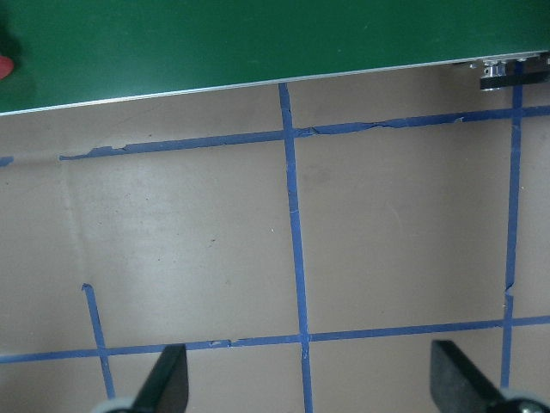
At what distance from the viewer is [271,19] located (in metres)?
0.33

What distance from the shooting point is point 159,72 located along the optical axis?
34.3 centimetres

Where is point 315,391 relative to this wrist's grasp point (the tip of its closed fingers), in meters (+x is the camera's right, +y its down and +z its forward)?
(0.036, 0.170, 0.332)

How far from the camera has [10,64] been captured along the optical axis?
34.0 centimetres

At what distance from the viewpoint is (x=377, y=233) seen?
446 mm

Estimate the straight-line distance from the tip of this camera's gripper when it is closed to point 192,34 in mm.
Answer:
281

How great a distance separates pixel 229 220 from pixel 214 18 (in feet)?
0.67

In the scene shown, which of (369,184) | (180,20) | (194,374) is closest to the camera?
(180,20)

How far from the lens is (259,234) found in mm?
448

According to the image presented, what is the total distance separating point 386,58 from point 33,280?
450mm

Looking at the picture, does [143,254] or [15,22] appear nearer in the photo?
[15,22]

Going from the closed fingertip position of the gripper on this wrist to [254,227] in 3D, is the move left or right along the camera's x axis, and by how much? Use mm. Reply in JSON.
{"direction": "left", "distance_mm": 36}

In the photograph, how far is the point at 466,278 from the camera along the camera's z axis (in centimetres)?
45.5

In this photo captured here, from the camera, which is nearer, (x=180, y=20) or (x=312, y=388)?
(x=180, y=20)

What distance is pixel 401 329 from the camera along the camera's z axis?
470 mm

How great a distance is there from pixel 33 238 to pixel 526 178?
0.55m

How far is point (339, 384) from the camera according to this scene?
0.49m

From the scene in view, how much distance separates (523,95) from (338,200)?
21.7 cm

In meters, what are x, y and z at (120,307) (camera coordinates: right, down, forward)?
(-0.184, 0.119, 0.471)

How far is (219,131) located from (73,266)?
0.23 meters

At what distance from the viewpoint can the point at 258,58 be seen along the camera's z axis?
338 mm

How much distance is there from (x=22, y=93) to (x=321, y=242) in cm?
32.2

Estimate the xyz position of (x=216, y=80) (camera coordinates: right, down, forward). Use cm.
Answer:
(-5.1, -10.8, 34.2)

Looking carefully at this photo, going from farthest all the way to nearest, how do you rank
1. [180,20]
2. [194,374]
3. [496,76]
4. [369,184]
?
[194,374]
[369,184]
[496,76]
[180,20]

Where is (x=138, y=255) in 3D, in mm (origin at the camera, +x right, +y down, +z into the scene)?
(-157, 55, 456)

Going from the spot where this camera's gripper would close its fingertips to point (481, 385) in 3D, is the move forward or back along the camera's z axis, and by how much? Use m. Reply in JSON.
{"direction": "back", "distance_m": 0.048}

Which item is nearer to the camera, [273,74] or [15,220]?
[273,74]
